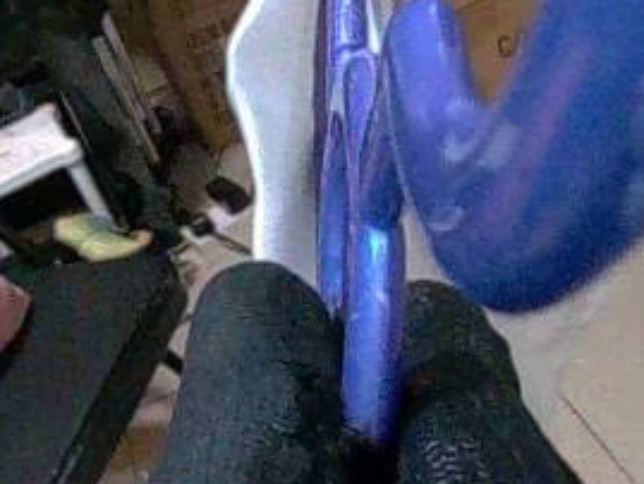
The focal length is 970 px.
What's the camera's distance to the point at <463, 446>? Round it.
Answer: 7 cm
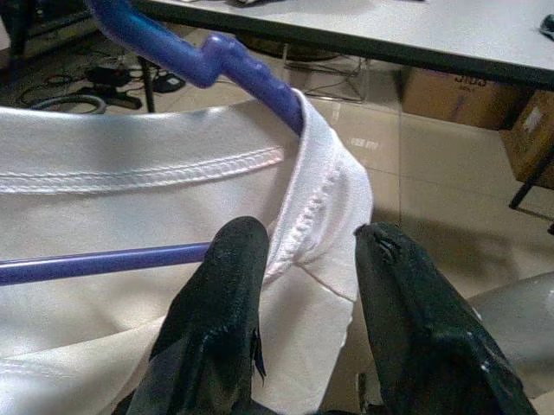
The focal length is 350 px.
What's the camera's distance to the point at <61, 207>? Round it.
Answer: 14 cm
